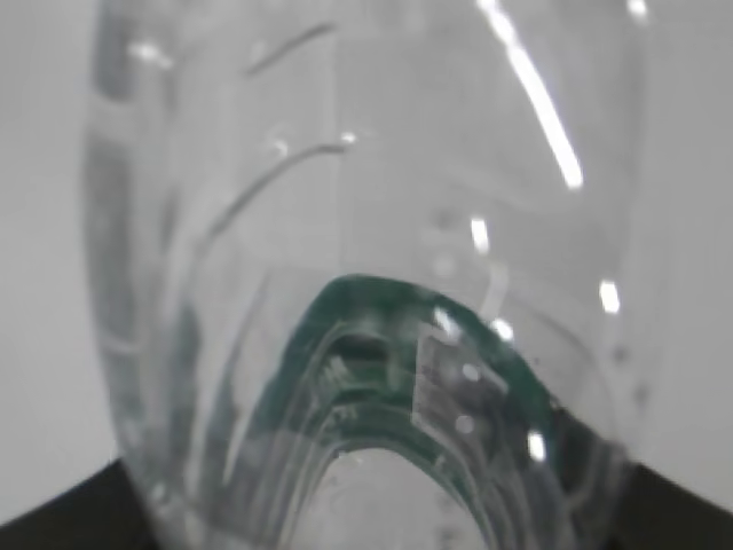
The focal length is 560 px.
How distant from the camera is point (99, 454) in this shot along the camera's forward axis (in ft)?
1.351

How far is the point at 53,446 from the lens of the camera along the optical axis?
360mm

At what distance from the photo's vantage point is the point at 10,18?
0.291 m

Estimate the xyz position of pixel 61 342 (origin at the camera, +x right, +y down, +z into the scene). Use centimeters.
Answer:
(-19.4, 5.6, 35.7)

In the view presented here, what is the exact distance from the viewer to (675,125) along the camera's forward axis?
317 millimetres

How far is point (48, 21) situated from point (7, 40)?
3.5 centimetres

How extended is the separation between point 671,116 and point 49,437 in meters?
0.418

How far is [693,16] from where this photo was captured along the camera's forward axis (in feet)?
1.021

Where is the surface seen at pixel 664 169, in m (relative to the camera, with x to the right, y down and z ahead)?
(0.167, -0.048, 0.319)

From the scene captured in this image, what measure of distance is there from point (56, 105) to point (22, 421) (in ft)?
0.606

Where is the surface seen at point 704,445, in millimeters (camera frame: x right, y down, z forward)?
(185, 105, 312)

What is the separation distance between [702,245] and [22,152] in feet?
1.241

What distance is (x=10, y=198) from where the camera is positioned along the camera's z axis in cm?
30.5

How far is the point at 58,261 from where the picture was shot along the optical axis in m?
0.347

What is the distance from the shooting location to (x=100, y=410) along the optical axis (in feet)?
1.332

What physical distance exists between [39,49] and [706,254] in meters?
0.387

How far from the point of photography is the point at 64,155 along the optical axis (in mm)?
342

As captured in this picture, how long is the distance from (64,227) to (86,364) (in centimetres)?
9.9
